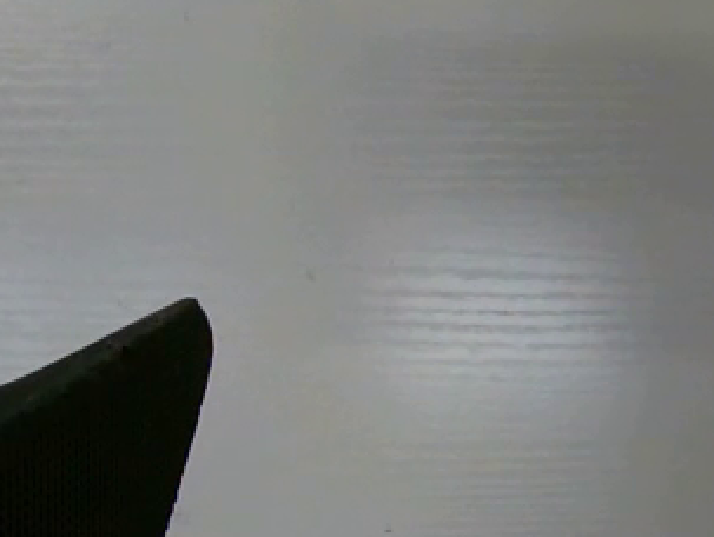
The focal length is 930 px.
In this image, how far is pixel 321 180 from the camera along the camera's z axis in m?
0.263

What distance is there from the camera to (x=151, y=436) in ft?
0.437

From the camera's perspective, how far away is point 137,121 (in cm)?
25.5

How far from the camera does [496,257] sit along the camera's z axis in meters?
0.274

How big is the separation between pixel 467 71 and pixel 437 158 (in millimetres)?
26

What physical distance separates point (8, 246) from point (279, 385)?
8.4cm

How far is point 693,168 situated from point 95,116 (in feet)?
0.557

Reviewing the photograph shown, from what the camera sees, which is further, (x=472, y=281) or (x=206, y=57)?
(x=472, y=281)

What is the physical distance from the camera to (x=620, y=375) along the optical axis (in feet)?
0.955

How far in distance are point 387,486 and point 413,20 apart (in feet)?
0.480

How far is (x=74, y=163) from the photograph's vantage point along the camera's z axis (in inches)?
10.16

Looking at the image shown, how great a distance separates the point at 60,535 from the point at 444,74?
0.576 feet

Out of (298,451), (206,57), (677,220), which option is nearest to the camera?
(206,57)

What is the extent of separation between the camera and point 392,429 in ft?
0.964

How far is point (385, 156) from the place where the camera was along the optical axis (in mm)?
261

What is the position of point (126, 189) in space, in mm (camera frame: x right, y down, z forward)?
(-61, -22, 261)

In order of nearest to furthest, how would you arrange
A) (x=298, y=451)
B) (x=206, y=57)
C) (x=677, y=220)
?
(x=206, y=57) < (x=677, y=220) < (x=298, y=451)

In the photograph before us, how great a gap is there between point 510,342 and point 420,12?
10.4 centimetres

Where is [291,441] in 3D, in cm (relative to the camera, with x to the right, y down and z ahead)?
(-1.9, 5.2, 29.3)

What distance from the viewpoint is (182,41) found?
24.7 cm

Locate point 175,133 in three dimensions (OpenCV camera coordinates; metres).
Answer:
(-0.048, -0.037, 0.256)

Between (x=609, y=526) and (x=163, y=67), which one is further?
(x=609, y=526)
